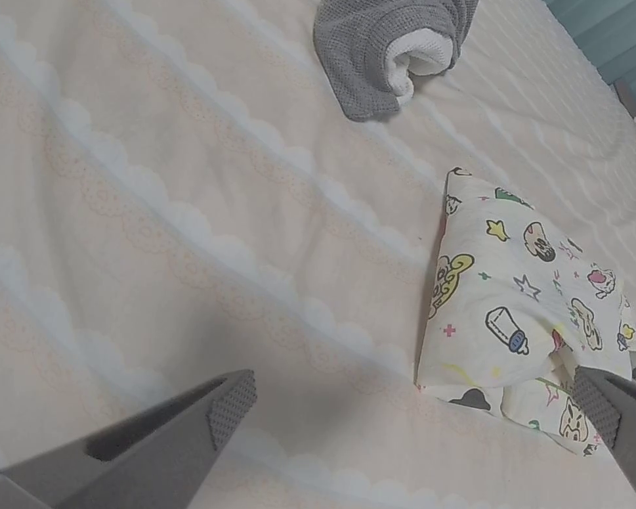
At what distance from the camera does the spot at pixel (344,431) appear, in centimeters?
About 18.4cm.
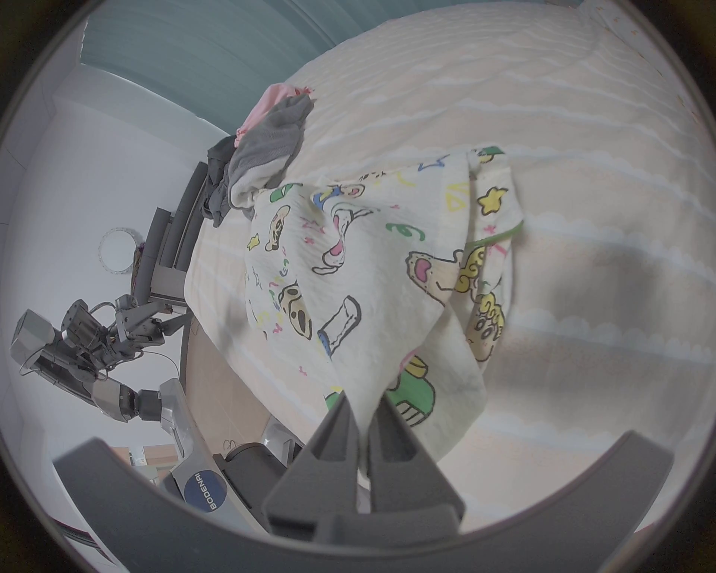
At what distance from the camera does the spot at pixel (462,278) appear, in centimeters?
About 11.1cm.
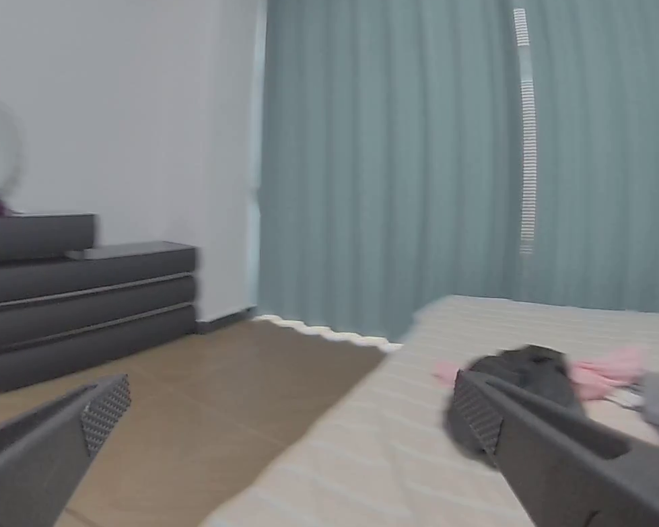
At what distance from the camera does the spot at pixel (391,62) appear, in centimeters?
About 167.3cm.
